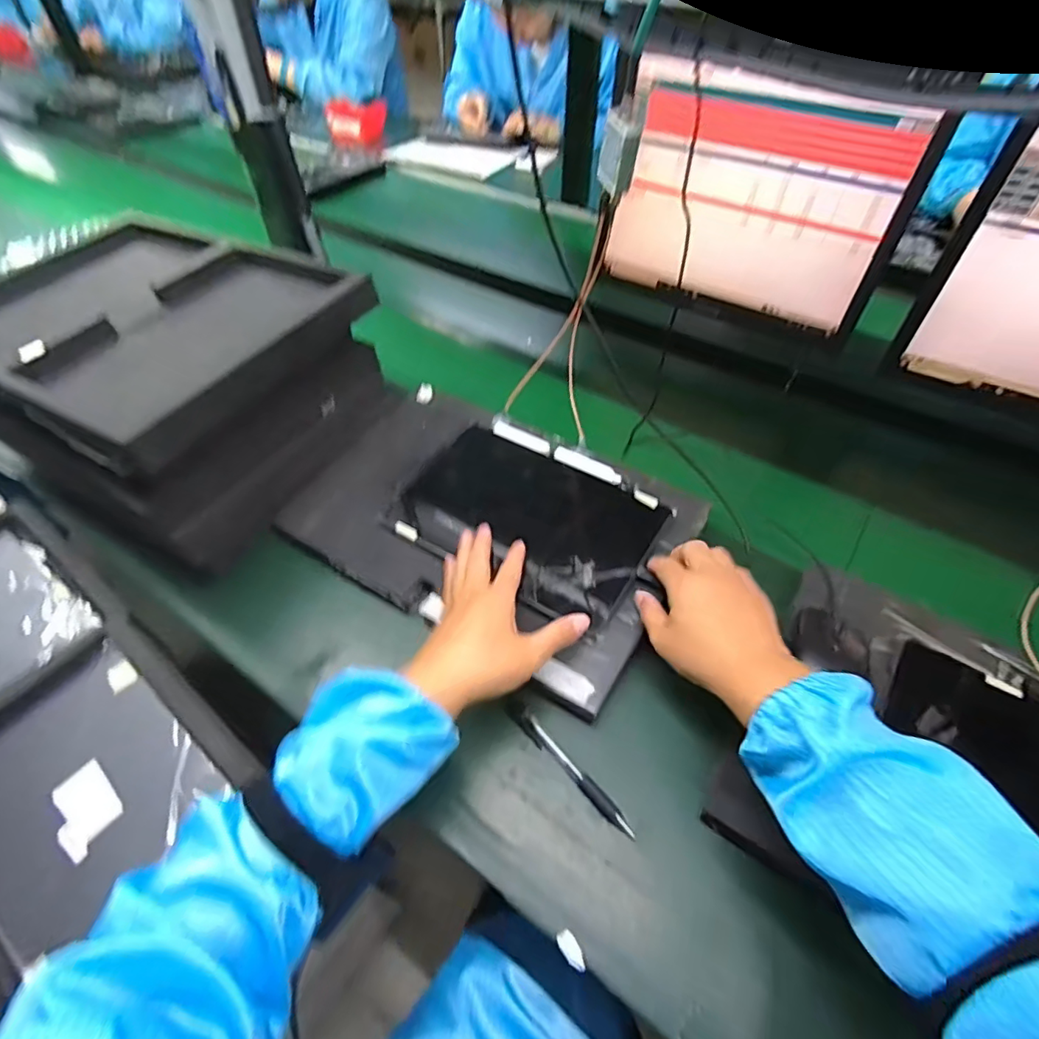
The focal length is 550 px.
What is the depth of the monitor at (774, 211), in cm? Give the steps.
Edge pixels: (638, 83), (928, 147)
Physical span across the view ≈ 36.8 cm
Apparent span = √((928 - 638)² + (147 - 83)²) = 297 px
Distance from the camera = focal length · physical span / apparent span = 550 · 36.8 / 297 = 68.1 cm
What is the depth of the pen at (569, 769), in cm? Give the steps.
Edge pixels: (506, 701), (635, 837)
Physical span across the view ≈ 15.3 cm
Apparent span = √((635 - 506)² + (837 - 701)²) = 187 px
Distance from the camera = focal length · physical span / apparent span = 550 · 15.3 / 187 = 45.0 cm
